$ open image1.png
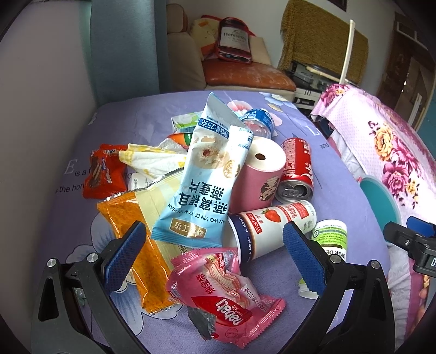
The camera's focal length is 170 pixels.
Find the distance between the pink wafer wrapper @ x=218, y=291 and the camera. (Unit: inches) Approximately 4.9 inches.
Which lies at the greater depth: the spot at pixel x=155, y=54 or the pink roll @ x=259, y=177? The spot at pixel x=155, y=54.
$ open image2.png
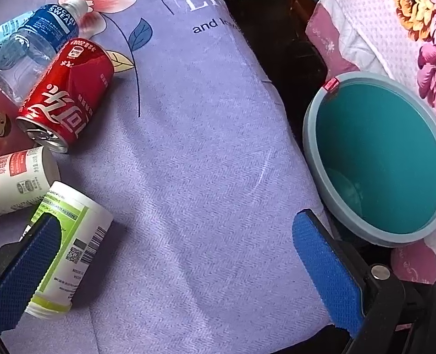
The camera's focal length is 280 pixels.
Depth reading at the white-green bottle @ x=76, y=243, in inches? Approximately 6.2 inches.
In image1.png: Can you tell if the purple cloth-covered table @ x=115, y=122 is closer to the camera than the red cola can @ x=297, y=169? No.
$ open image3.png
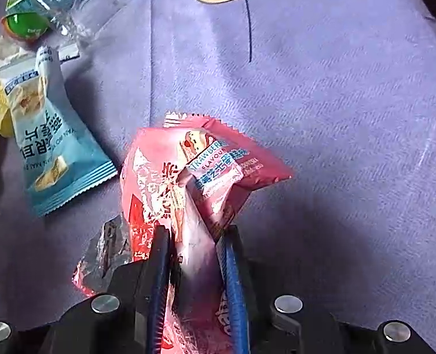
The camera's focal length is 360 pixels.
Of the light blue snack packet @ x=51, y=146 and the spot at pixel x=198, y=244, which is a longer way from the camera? The light blue snack packet @ x=51, y=146.
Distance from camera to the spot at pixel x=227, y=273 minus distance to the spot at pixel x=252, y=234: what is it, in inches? Approximately -3.0 inches.
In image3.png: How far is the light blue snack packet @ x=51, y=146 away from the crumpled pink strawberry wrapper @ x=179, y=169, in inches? Approximately 5.2 inches.
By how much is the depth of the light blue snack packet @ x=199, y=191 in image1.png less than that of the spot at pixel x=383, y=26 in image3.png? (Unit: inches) 2.0 inches.
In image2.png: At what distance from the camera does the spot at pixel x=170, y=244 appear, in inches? Approximately 7.8 inches.
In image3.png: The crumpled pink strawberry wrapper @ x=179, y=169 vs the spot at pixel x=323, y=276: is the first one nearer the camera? Yes.
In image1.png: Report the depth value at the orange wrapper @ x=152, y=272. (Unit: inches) Approximately 5.1 inches.
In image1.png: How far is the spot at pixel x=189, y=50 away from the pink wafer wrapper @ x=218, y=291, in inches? Approximately 38.3 inches.
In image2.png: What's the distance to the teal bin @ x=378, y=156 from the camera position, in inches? Approximately 17.3 inches.
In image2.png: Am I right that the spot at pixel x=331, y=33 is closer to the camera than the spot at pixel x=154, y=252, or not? No.
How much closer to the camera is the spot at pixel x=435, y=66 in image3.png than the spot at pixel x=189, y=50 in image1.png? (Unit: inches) 20.5 inches.
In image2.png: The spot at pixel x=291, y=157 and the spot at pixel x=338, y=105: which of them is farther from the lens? The spot at pixel x=338, y=105.
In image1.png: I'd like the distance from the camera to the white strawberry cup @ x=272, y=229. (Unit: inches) Approximately 5.8 inches.
